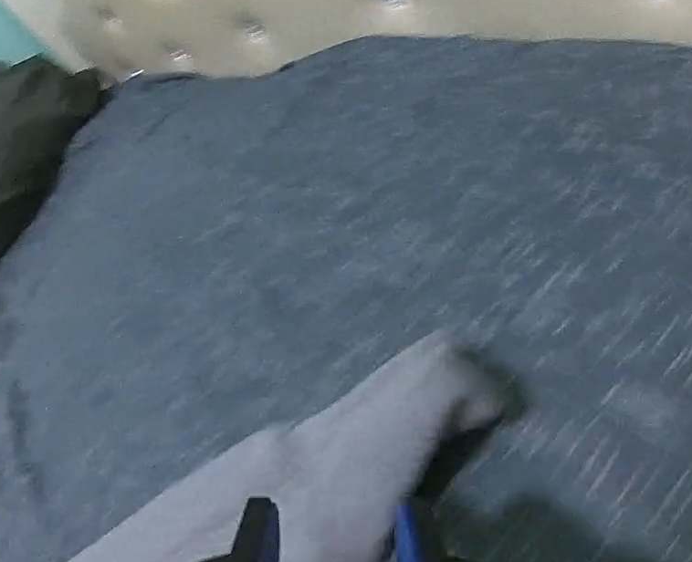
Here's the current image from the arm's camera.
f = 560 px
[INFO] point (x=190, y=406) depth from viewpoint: 28cm
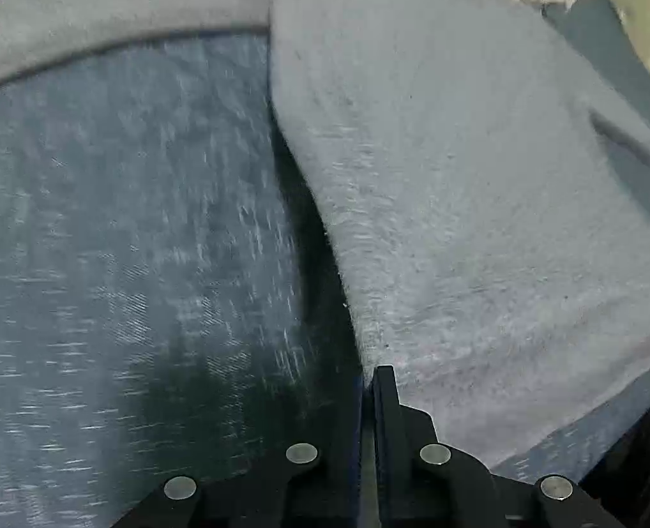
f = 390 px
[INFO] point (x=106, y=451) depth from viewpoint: 15cm
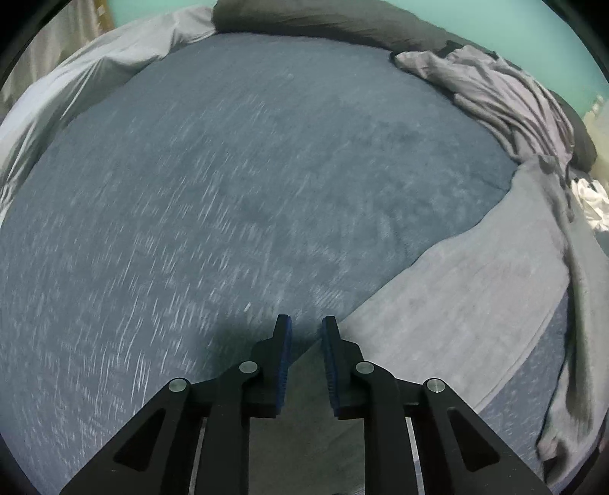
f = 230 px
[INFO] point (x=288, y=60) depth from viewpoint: 35cm
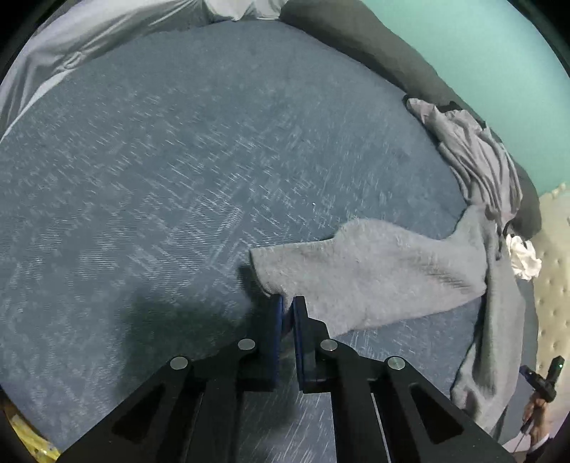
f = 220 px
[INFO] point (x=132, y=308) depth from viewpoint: 12cm
